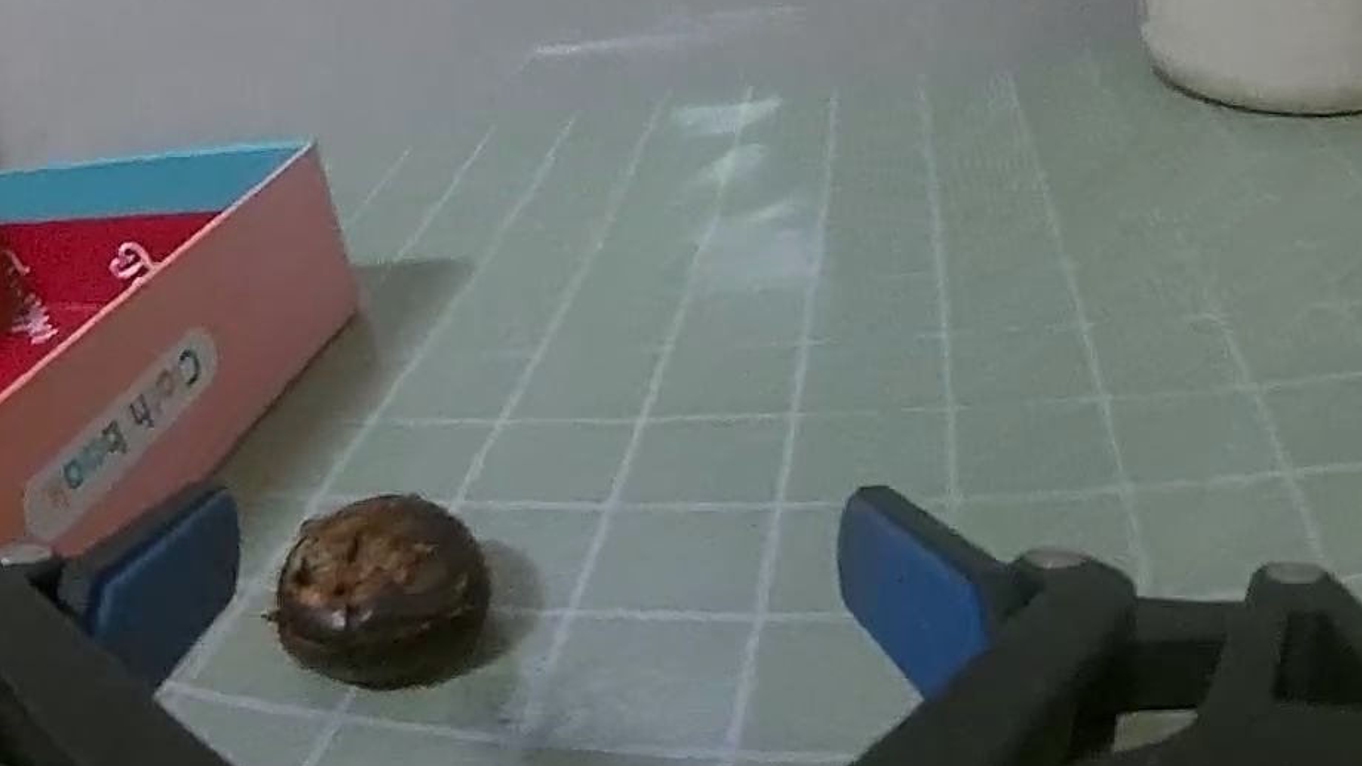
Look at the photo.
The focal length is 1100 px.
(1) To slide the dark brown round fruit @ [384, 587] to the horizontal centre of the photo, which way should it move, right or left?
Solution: right
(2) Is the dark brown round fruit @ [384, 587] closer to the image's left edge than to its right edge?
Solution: yes
